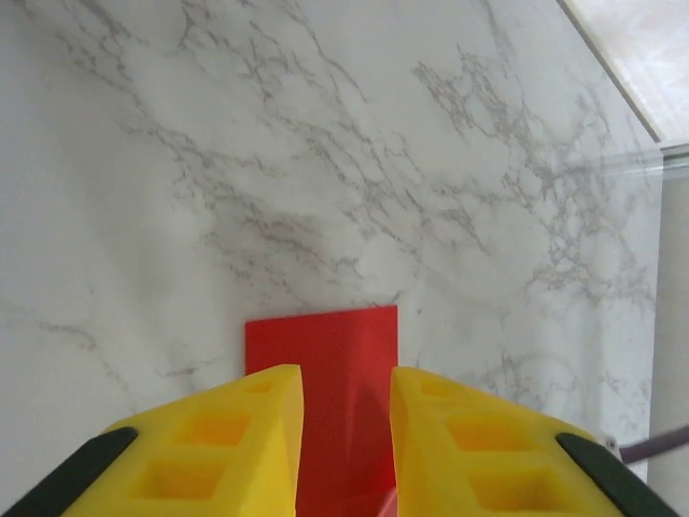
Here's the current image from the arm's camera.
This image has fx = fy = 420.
Q1. Estimate the true distance between the sheet at pixel (x=321, y=350) and the spot at pixel (x=588, y=78). I need it in inches. Tell me briefly.
A1. Roughly 16.8 inches.

Q2. Which has the larger depth value, the spot at pixel (x=559, y=295) or the sheet at pixel (x=321, y=350)? Answer in a sentence.
A2. The spot at pixel (x=559, y=295) is the more distant one.

Q3. Would you say the spot at pixel (x=588, y=78) sits under 23 inches away from the camera?
A3. yes

Q4. the spot at pixel (x=558, y=408) vs the spot at pixel (x=112, y=45), which is further away
Answer in a sentence.
A4. That would be the spot at pixel (x=558, y=408).

Q5. what is distance of the spot at pixel (x=238, y=128) to the camera
I need it in inches. Tell me briefly.
A5. Roughly 7.2 inches from the viewpoint.

Q6. Say the depth of the spot at pixel (x=604, y=429). I need it in inches. Tell me briefly.
A6. 18.1 inches or so.

